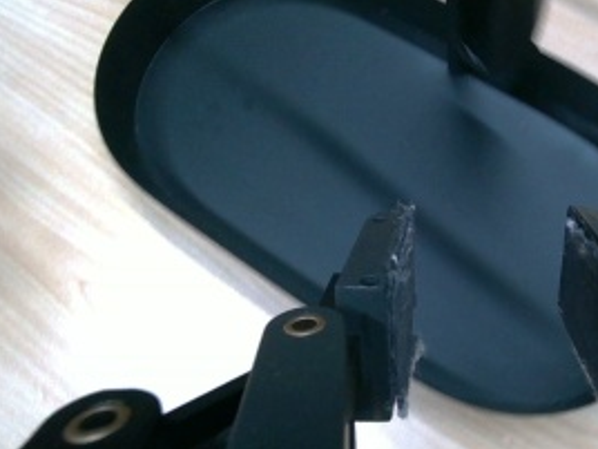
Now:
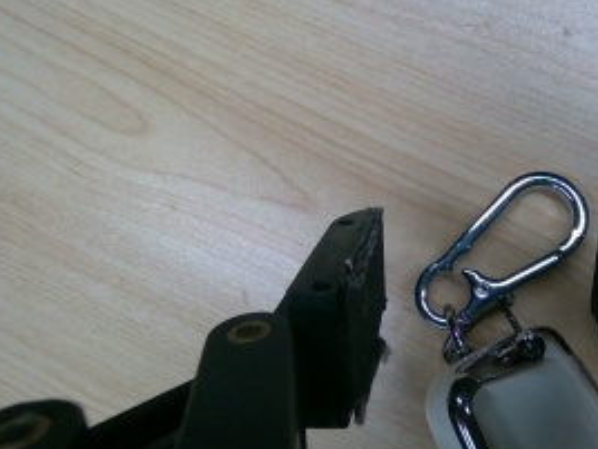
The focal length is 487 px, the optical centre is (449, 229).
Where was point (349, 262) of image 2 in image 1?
on the gripper
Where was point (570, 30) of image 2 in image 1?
out of view
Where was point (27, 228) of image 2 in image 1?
out of view
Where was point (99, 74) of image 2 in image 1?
out of view
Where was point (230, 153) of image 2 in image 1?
out of view
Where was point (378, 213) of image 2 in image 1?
on the gripper
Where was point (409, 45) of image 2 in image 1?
out of view
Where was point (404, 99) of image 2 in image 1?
out of view
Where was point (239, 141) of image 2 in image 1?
out of view
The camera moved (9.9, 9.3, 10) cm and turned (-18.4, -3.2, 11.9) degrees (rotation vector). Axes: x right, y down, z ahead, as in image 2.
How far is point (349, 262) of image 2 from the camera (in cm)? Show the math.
In image 1: it moves with the camera, so can't triangulate
Estimated depth ≈ 7.8 cm
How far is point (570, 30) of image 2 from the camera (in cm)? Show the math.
In image 1: out of view, so can't triangulate
Estimated depth ≈ 11.5 cm
